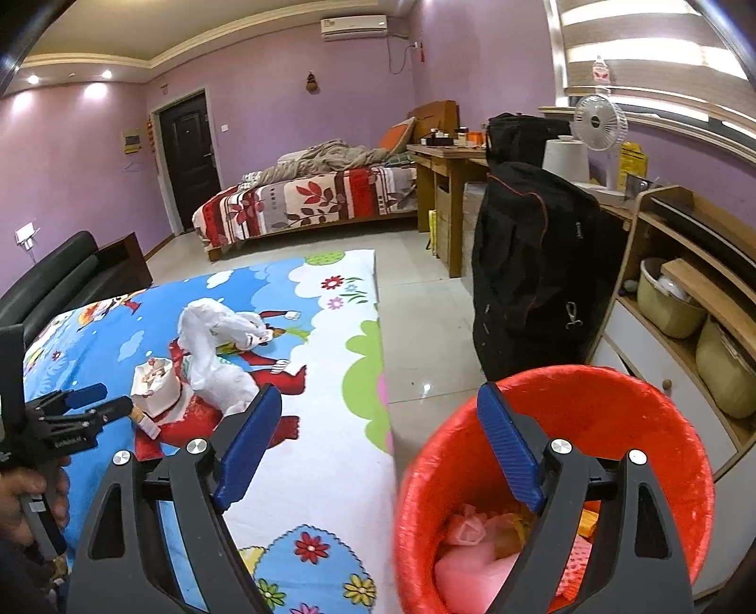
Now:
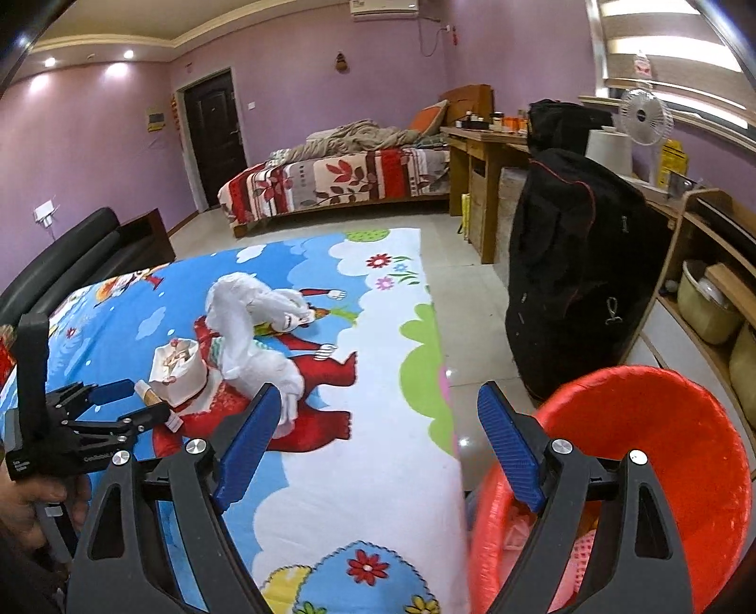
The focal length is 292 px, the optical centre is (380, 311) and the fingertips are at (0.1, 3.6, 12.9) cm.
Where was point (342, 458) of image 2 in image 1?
[291, 455]
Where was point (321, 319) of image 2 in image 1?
[277, 337]
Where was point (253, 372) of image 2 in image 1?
[216, 383]
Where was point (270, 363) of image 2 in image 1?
[231, 376]
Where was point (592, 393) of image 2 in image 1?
[517, 393]
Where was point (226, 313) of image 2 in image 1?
[191, 334]
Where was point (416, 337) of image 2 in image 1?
[359, 350]
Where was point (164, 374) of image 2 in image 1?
[144, 389]
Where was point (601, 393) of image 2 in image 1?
[528, 392]
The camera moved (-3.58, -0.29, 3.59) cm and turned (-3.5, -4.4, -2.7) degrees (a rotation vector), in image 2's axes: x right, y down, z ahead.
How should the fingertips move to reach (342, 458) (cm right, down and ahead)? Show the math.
Same point in image 1: (291, 455)
Lens distortion: too large to triangulate
Depth ≈ 19.3 cm
Right of the camera ≈ -2.8 cm
Down from the camera ≈ 10.7 cm
From the fingertips = (right, down, depth) - fingertips = (-2.8, 10.7, 19.3) - (0.1, 3.6, 12.9) = (-2.9, 7.1, 6.4) cm
Between the fingers? no
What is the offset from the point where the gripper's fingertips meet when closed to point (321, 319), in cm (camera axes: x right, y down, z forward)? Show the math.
Same point in image 1: (277, 337)
Lens distortion: too large to triangulate
Depth ≈ 32.7 cm
Right of the camera ≈ -6.8 cm
Down from the camera ≈ 0.8 cm
From the fingertips = (right, down, depth) - fingertips = (-6.8, 0.8, 32.7) - (0.1, 3.6, 12.9) = (-6.9, -2.8, 19.8) cm
Between the fingers? no
